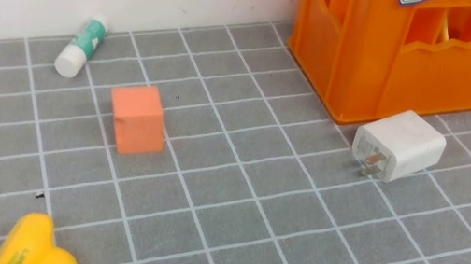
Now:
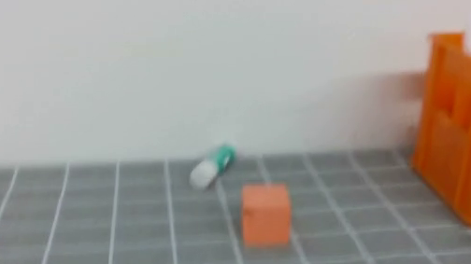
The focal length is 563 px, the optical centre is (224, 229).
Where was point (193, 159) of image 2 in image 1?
[57, 37]
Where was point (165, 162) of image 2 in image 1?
[25, 42]
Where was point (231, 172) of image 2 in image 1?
[102, 53]
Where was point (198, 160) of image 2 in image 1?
[63, 40]
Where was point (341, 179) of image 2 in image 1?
[219, 63]
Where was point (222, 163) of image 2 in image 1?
[91, 46]
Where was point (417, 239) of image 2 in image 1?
[288, 139]
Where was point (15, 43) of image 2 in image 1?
out of view
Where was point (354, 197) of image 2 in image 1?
[231, 87]
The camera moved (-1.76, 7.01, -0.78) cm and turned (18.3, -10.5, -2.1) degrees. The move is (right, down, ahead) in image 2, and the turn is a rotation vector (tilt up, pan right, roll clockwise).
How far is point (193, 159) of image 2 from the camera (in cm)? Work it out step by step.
In image 1: (57, 37)
Lens distortion: small
With the camera's turn undone = (57, 37) rotated by (-18.3, 10.5, 2.1) degrees = (175, 224)
Parallax in y = 224 - 159 = 65 px
Pixels from centre = 224 - 229 = -5 px
Depth = (focal length * move down - pixels from centre * move ahead) / parallax = (563 * 7.01 - (-5) * (-0.78)) / 65 = (3946.63 - 3.9) / 65 = 3942.73 / 65 = 60.7 cm
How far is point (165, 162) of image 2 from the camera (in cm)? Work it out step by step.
In image 1: (25, 42)
Lens distortion: small
With the camera's turn undone = (25, 42) rotated by (-18.3, 10.5, 2.1) degrees = (146, 228)
Parallax in y = 228 - 162 = 66 px
Pixels from centre = 228 - 229 = -1 px
Depth = (focal length * move down - pixels from centre * move ahead) / parallax = (563 * 7.01 - (-1) * (-0.78)) / 66 = (3946.63 - 0.78) / 66 = 3945.85 / 66 = 59.8 cm
